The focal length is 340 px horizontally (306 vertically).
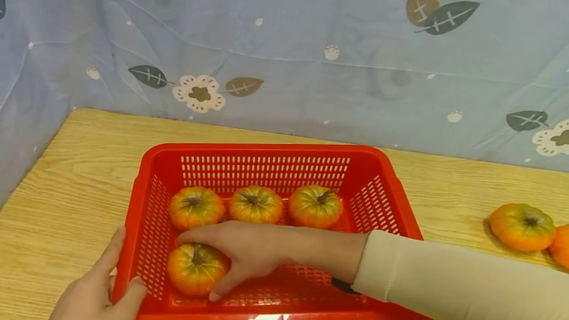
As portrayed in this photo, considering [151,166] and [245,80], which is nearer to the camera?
[151,166]

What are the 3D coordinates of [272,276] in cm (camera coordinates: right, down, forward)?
(-1.6, 18.0, 46.2)

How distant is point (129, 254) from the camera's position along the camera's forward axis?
1.153 feet

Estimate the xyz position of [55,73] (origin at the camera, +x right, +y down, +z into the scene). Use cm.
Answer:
(-38.5, -16.3, 53.8)

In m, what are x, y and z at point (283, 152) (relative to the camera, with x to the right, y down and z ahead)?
(-0.002, -0.012, 0.509)

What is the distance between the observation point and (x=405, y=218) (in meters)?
0.432

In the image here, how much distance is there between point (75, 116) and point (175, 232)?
1.189 ft

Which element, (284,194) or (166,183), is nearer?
(166,183)

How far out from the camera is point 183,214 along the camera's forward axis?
0.447 meters

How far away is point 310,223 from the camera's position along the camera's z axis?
0.477 meters

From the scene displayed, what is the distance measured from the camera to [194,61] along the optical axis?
21.26 inches

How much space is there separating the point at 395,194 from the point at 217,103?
346mm

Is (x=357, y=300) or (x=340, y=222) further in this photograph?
(x=340, y=222)

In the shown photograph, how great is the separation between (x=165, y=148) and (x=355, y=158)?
0.275 meters

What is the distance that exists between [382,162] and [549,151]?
0.360 m

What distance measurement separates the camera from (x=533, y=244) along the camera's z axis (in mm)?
520

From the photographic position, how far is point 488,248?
550 millimetres

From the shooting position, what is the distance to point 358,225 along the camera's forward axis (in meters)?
0.513

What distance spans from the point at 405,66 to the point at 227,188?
0.335 metres

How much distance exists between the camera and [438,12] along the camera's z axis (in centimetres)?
47.0

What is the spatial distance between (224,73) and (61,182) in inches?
13.04
